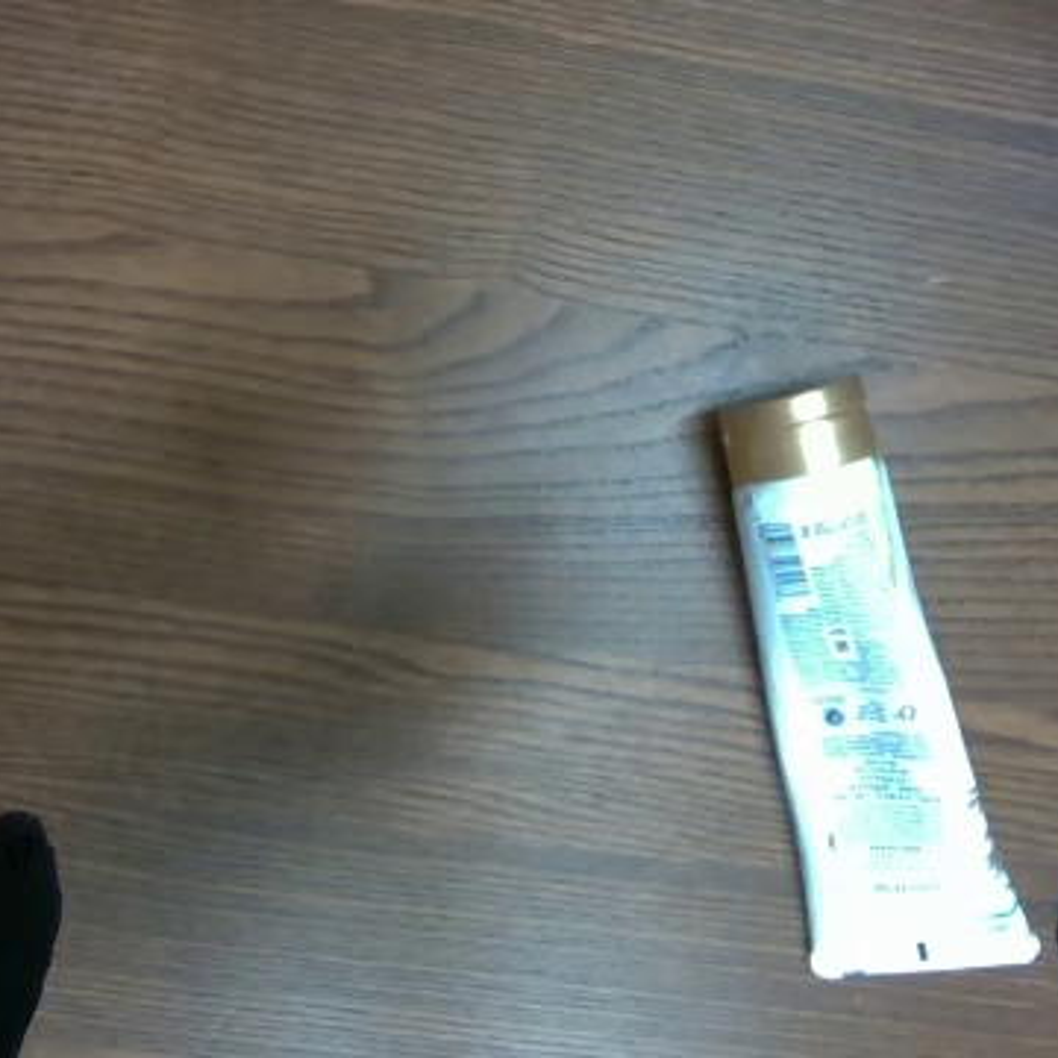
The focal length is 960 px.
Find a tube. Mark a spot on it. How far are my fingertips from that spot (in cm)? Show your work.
Where the fingertips would meet: pixel (536, 870), depth ≈ 9.5 cm
Tube: pixel (915, 909), depth ≈ 31.8 cm
Forward = object depth - fingertip depth = 31.8 - 9.5 = 22.3 cm
Right of the fingertips ≈ 12.5 cm
Down from the fingertips ≈ 9.2 cm
Straight-line distance = √(forward² + right² + down²) = √(22.3² + 12.5² + 9.2²) = 27.2 cm
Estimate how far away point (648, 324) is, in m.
0.334
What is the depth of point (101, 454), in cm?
32.2
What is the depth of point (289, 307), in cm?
32.4
